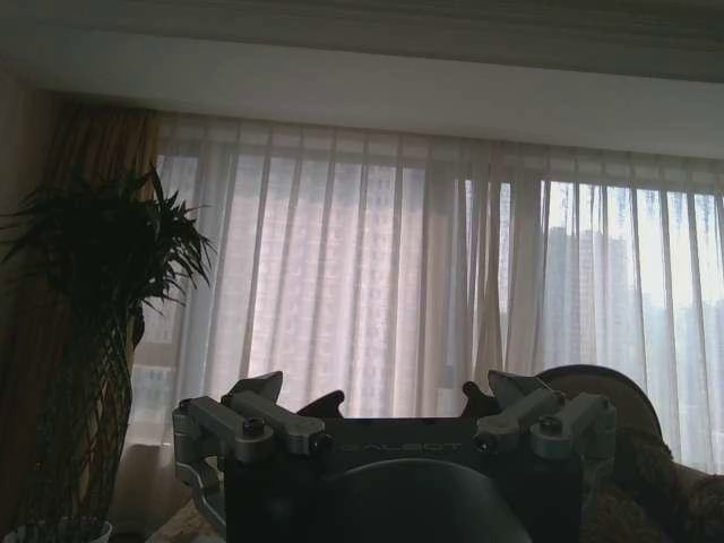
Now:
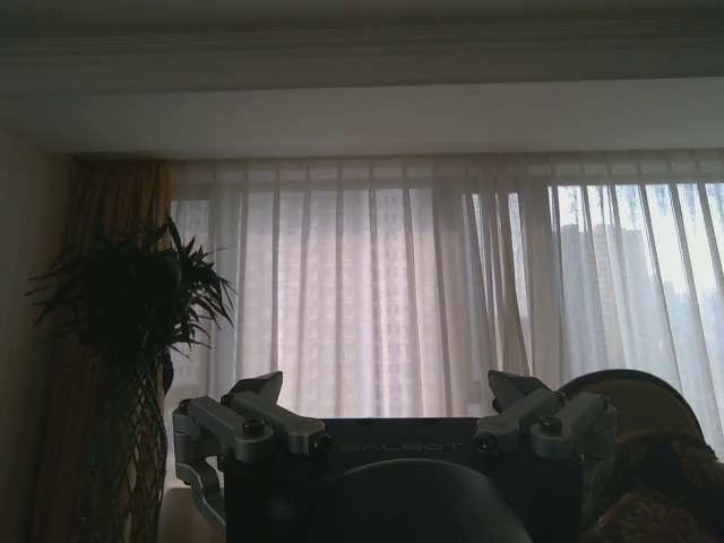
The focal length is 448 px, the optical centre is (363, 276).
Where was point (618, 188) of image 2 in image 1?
[609, 189]
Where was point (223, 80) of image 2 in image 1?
[221, 30]
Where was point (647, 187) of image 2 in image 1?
[638, 191]
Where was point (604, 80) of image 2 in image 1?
[609, 75]
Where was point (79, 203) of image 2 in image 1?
[61, 145]
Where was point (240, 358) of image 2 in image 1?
[215, 325]
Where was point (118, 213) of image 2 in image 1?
[101, 160]
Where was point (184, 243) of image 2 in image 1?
[167, 196]
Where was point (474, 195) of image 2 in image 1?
[467, 180]
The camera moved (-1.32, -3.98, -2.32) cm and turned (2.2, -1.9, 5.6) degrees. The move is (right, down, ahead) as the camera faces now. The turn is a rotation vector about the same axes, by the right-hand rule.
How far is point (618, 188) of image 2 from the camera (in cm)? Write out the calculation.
Match in image 1: (609, 189)
Lens distortion: small
With the camera's turn undone = (609, 189) rotated by (-2.2, 1.9, -5.6) degrees = (618, 181)
Shift in y = 181 − 188 = -7 px, too small to triangulate
Estimated depth ≈ 266.0 cm
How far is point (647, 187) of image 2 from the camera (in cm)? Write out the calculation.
Match in image 1: (638, 191)
Lens distortion: small
With the camera's turn undone = (638, 191) rotated by (-2.2, 1.9, -5.6) degrees = (648, 180)
Shift in y = 180 − 187 = -7 px, too small to triangulate
Estimated depth ≈ 264.8 cm
